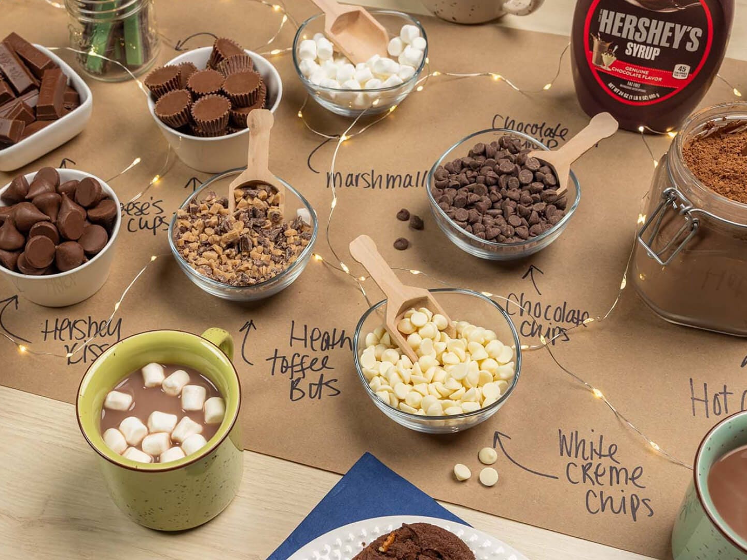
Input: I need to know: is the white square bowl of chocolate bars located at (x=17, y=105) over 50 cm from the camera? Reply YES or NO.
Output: YES
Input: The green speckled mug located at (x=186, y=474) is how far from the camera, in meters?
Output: Maybe 0.747 m.
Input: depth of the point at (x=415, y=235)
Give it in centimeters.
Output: The depth is 92.7 cm.
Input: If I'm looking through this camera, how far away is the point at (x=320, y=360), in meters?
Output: I'd say 0.868 m.
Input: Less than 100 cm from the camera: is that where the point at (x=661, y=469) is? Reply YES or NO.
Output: YES
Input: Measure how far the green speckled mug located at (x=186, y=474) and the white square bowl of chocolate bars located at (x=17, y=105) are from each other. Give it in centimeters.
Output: It's about 34.2 cm.
